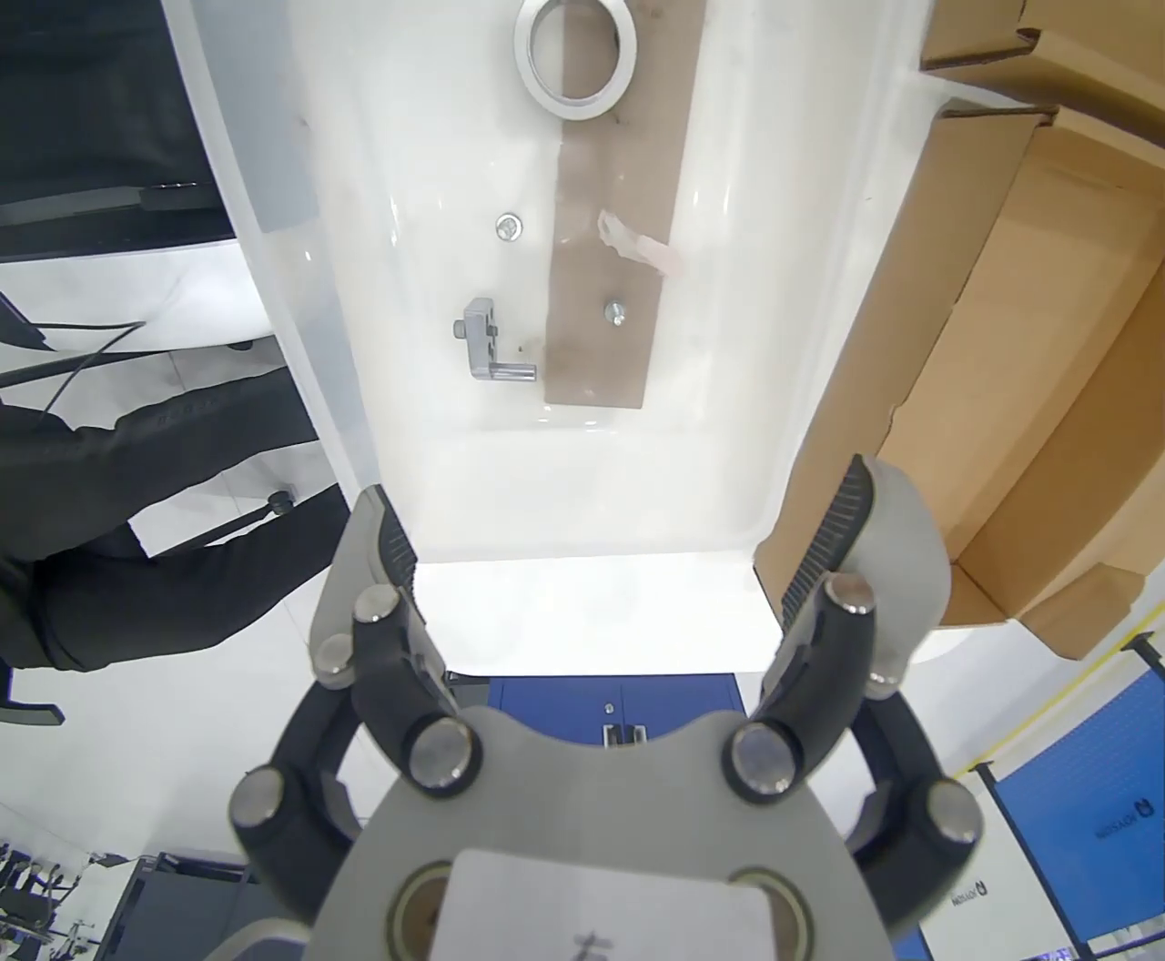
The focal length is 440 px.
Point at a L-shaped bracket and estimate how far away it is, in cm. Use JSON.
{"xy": [482, 340], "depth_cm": 23.5}
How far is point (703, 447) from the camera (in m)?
0.30
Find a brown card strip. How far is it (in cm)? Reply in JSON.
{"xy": [628, 128], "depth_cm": 19.7}
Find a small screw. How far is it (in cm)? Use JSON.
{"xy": [615, 311], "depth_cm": 24.1}
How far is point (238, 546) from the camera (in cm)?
79.4
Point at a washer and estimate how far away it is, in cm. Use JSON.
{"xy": [509, 226], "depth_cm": 21.5}
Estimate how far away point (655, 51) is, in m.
0.18
